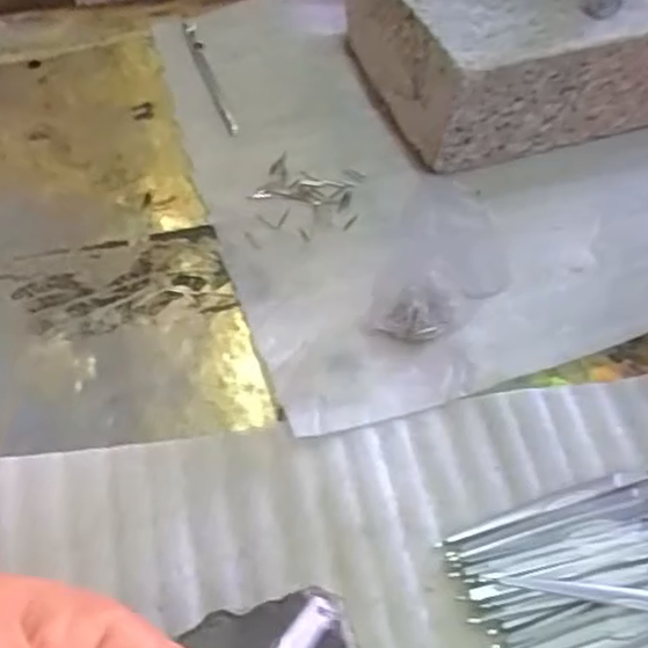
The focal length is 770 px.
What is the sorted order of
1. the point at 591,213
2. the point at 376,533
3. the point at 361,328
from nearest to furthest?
the point at 376,533 < the point at 361,328 < the point at 591,213

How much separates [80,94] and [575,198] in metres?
0.305

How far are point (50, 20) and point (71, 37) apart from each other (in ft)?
0.058

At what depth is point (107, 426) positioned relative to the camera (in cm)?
35.7

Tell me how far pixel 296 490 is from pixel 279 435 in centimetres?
2.7

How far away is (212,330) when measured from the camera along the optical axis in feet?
1.276

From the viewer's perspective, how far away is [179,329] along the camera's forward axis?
39.0 centimetres

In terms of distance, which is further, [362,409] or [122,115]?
[122,115]

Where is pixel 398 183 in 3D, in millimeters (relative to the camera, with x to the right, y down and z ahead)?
(43, -82, 450)

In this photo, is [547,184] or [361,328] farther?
[547,184]

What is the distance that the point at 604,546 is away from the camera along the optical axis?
0.337 m

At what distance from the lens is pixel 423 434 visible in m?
0.367

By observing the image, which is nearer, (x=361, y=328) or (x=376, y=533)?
(x=376, y=533)

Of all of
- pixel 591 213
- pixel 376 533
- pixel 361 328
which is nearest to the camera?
pixel 376 533

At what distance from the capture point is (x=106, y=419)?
359 mm

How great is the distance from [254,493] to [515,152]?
0.260 m

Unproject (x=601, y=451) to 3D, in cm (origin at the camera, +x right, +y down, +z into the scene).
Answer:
(12.9, 5.9, 37.0)

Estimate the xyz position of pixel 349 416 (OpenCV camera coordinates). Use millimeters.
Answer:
(12, 43, 365)

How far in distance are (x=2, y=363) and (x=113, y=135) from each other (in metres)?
0.161

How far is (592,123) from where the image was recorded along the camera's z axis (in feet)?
1.537

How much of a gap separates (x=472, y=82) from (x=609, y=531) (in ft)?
0.745

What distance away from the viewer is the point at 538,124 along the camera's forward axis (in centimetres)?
45.0

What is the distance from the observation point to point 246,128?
0.467 metres
